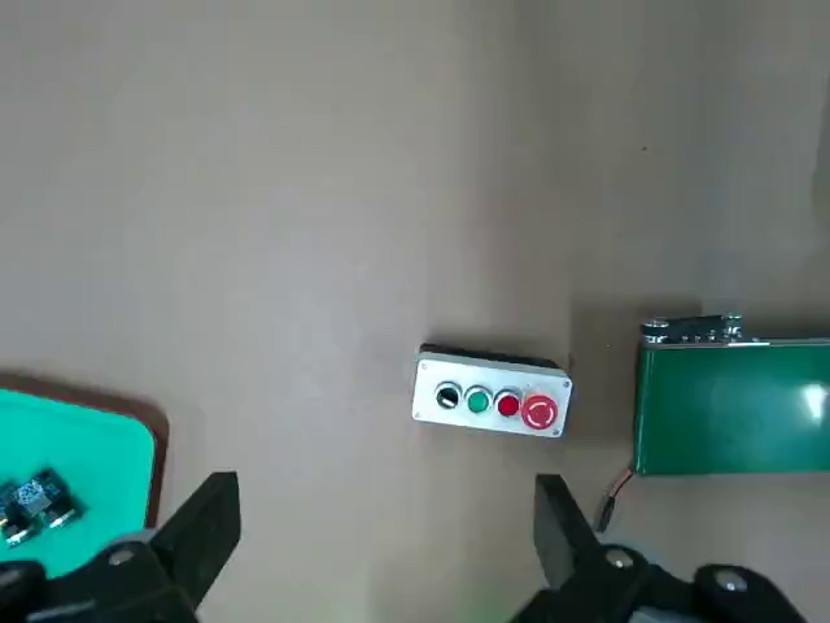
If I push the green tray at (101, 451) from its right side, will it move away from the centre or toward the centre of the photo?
Away from the centre.
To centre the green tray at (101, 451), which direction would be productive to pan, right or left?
Left.
